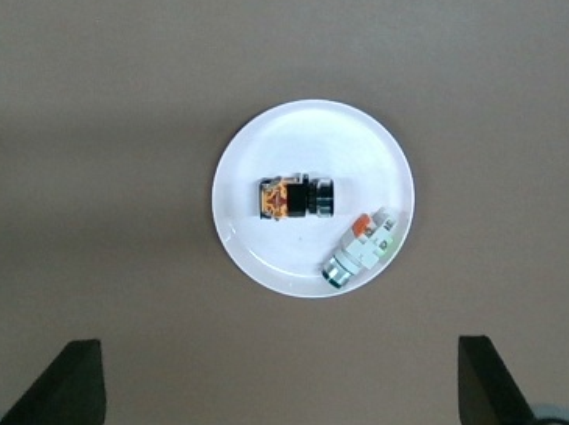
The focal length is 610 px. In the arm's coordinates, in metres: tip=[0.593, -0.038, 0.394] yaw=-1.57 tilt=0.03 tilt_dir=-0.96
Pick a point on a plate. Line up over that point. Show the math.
Plate: at (317, 144)
Where the gripper would land: (292, 153)
Error right in the image ≈ 0.023 m
Error up in the image ≈ 0.008 m
Image right, in the arm's axes = (cos(yaw), sin(yaw)) = (cos(-1.57), sin(-1.57)) = (0.001, -1.000)
Image up, in the arm's axes = (-sin(yaw), cos(yaw)) = (1.000, 0.001)
Move = error right × image right + error up × image up = 0.023 × (0.001, -1.000) + 0.008 × (1.000, 0.001) = (0.008, -0.023) m
New position = tip + move = (0.593, -0.038) + (0.008, -0.023) = (0.601, -0.061) m
Distance to move = √(0.008² + (-0.023)²) = 0.024 m
Lined up before moving (within 0.02 m)? 0.024 ≥ 0.02, so no
